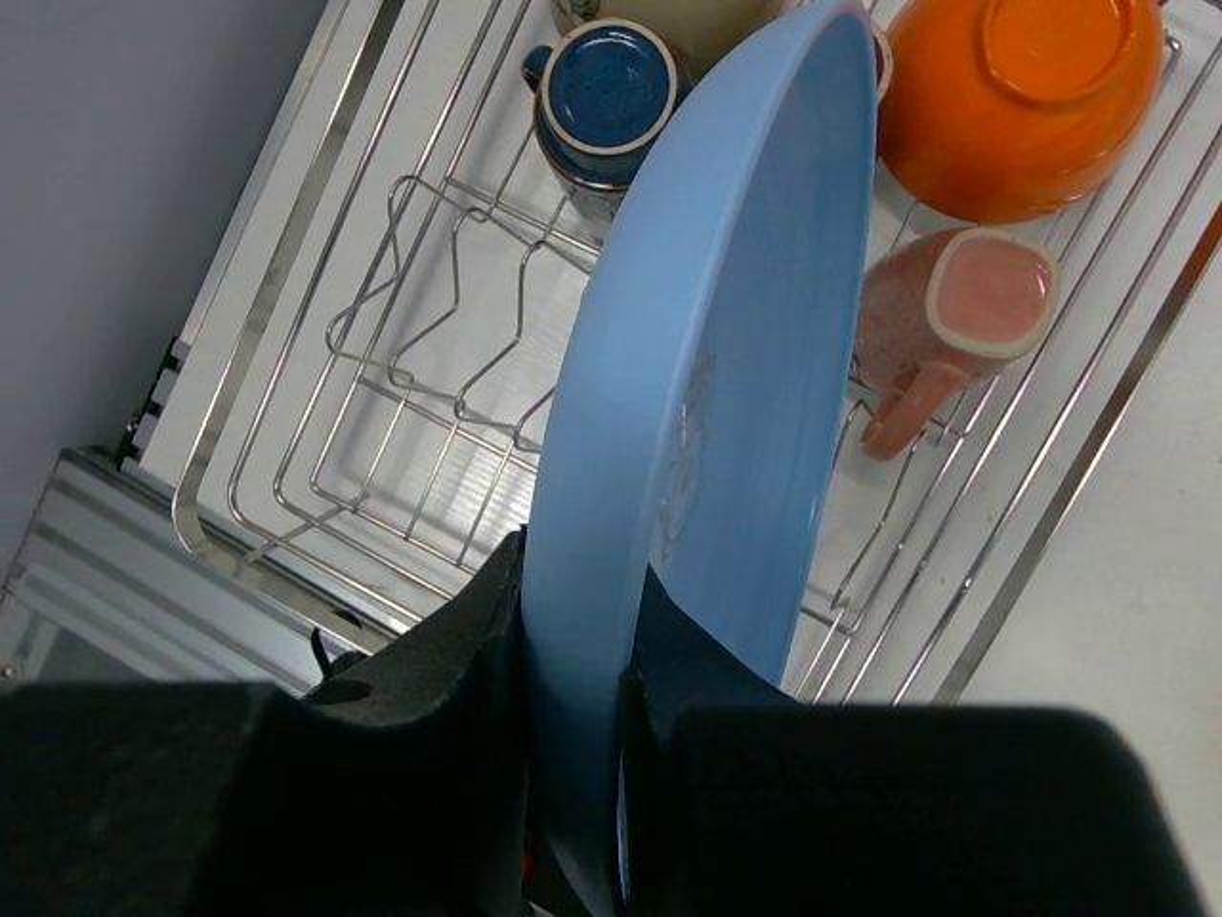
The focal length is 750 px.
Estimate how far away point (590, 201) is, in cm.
32.0
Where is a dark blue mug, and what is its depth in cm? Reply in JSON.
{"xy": [613, 85], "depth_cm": 27.4}
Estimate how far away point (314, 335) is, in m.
0.407
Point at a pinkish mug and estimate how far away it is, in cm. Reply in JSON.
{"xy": [957, 304], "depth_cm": 25.8}
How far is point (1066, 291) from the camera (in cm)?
36.3
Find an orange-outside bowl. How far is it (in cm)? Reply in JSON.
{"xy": [1016, 104], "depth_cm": 28.6}
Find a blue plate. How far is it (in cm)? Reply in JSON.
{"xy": [770, 205], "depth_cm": 18.5}
